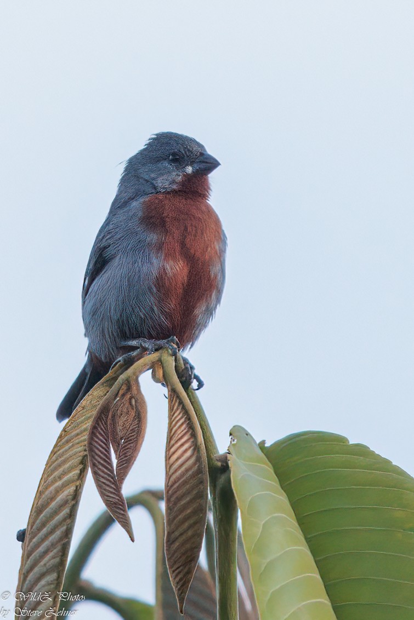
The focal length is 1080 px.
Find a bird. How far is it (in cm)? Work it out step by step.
Location: (153, 260)
Edges: (64, 419), (193, 139)
Size in the image = √((193 - 64)² + (419 - 139)²) = 308 px
Actual size ≈ 9.2 cm
Depth = focal length × actual size / size in the image = 1080 × 9.2 / 308 = 32.3 cm
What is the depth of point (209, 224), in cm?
32.5
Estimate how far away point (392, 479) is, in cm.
18.1
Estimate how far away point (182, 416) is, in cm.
18.4
